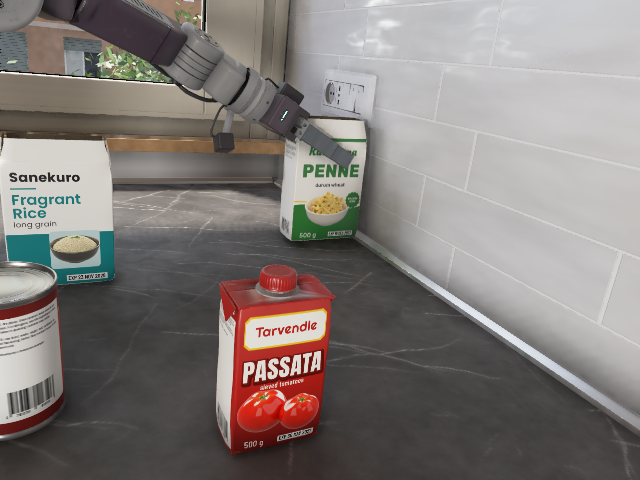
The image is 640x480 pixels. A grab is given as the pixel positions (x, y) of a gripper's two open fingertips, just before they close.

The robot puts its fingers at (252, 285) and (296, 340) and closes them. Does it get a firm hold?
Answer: Yes

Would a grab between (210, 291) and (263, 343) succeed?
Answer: Yes

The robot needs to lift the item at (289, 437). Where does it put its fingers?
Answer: [[213, 313], [332, 306]]

